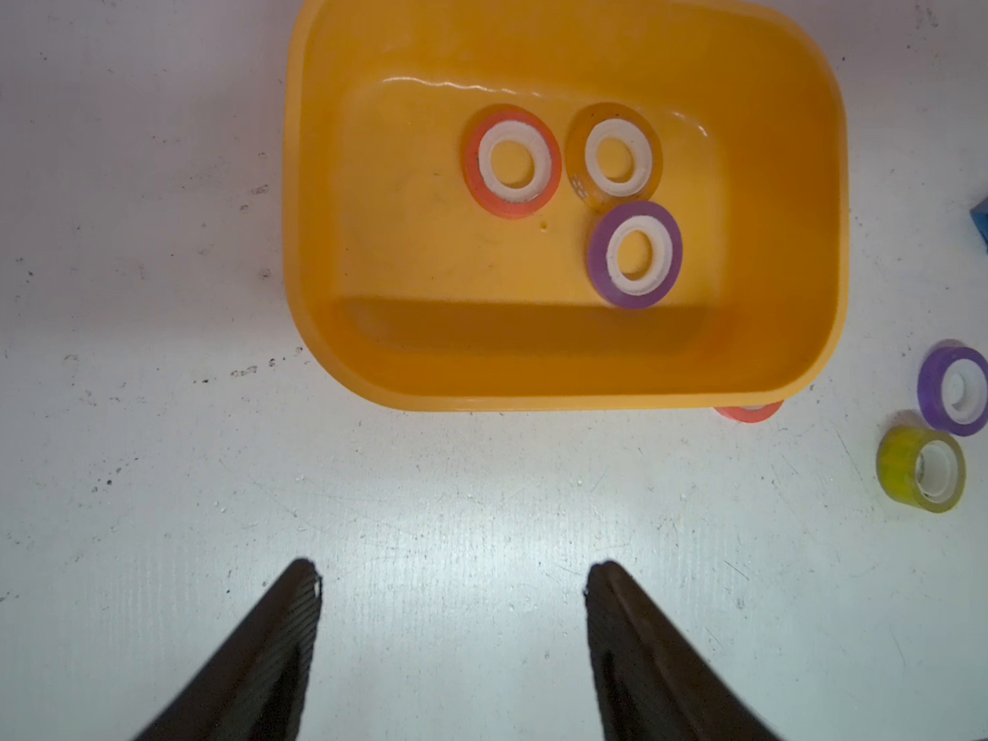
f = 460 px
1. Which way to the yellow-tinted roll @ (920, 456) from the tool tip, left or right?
Right
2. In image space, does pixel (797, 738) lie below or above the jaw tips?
Below
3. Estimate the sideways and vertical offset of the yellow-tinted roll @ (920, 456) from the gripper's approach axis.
288 millimeters to the right / 102 millimeters down
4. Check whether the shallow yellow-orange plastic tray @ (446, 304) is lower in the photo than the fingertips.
No
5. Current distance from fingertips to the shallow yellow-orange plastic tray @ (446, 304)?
155 millimeters
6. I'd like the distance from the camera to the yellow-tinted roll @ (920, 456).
278 millimeters
